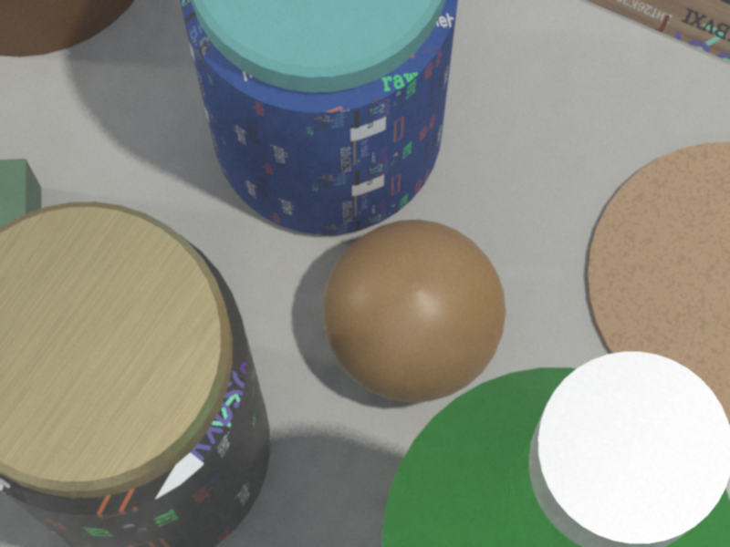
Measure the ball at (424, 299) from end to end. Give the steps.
True size: about 5.5 cm
Edges: (349, 375), (478, 247)
Apparent size = sqrt((478 - 349)^2 + (375 - 247)^2) = 182 px
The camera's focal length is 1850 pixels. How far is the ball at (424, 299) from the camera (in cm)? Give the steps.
Distance from the camera = focal length * true size / apparent size = 1850 * 5.5 / 182 = 55.9 cm
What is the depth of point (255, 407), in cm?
50.8
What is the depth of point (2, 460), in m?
0.44
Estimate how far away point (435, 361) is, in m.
0.55
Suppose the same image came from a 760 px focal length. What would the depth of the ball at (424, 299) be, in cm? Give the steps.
Distance from the camera = focal length * true size / apparent size = 760 * 5.5 / 182 = 23.0 cm
